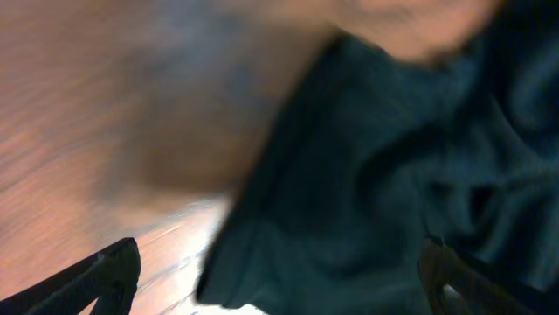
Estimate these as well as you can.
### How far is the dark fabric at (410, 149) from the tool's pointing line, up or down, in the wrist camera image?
1.1 cm up.

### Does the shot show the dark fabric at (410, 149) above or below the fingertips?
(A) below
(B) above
B

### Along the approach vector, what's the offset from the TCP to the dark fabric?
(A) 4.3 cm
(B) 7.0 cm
B

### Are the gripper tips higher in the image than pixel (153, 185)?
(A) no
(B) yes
A

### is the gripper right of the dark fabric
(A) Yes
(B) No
B

